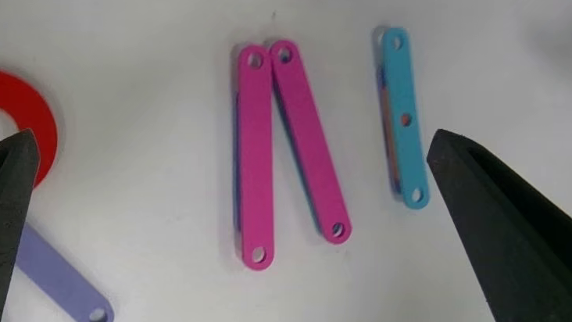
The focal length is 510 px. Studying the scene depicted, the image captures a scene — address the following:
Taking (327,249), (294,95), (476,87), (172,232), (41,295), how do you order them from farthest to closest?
(476,87) → (327,249) → (294,95) → (172,232) → (41,295)

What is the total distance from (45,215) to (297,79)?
0.16m

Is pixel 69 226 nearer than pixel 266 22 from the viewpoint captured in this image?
Yes

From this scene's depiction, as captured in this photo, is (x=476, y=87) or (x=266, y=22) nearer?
(x=266, y=22)

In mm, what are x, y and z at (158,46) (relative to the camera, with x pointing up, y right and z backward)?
(64, -71, -274)

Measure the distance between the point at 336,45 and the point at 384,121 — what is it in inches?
2.36

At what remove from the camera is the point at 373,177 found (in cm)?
34.7

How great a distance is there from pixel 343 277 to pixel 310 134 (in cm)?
9.9

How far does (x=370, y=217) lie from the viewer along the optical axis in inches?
13.64

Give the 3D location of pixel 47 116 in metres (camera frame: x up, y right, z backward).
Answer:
(0.023, -0.122, -0.241)

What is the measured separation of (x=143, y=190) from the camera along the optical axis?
0.27 meters

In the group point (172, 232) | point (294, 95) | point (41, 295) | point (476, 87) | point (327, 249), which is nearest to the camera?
point (41, 295)

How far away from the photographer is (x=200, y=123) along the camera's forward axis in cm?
28.7

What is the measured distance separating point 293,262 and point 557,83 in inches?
10.27

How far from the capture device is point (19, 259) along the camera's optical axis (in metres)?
0.23

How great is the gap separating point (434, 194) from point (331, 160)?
9.4cm

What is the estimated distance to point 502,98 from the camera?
0.40 metres

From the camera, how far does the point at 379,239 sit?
0.35 m

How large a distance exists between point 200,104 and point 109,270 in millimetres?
106

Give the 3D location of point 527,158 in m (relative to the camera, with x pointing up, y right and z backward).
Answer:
(0.002, 0.179, -0.416)

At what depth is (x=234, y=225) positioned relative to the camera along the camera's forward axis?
0.30 metres

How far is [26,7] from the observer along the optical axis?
23.9cm
